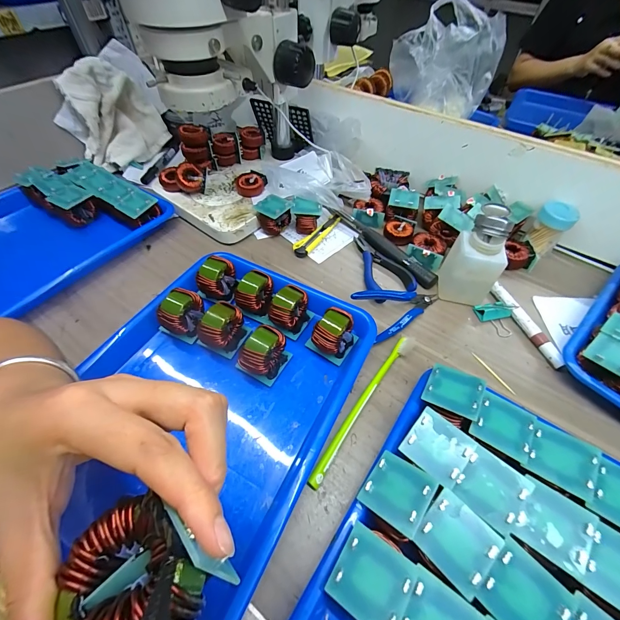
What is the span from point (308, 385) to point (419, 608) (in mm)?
186

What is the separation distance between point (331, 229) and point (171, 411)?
0.418 meters

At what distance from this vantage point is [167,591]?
9.9cm

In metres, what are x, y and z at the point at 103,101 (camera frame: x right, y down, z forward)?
(-0.371, -0.376, 0.548)

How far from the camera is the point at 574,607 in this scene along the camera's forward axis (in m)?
0.194

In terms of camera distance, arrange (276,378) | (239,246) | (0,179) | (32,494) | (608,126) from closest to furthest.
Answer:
(32,494) < (276,378) < (239,246) < (0,179) < (608,126)

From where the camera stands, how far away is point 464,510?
0.223 m

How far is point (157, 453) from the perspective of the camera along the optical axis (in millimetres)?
107

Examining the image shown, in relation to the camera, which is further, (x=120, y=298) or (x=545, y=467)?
(x=120, y=298)

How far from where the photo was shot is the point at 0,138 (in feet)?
1.779

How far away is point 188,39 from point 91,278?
31.2 cm

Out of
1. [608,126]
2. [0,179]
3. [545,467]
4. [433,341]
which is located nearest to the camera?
[545,467]

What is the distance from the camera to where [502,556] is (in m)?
0.208

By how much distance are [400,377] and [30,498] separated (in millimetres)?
304

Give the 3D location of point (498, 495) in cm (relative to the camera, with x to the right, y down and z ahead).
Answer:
(14.2, 14.0, 23.2)

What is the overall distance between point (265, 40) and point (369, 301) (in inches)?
14.53

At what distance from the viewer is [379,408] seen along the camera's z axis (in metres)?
0.321

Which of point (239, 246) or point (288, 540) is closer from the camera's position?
point (288, 540)

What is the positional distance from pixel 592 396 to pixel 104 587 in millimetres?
448

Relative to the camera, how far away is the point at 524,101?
86.0cm

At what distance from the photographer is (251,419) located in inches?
12.10

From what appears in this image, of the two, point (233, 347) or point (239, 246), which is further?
point (239, 246)

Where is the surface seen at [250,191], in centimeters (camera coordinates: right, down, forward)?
(-9.7, -19.3, 49.4)
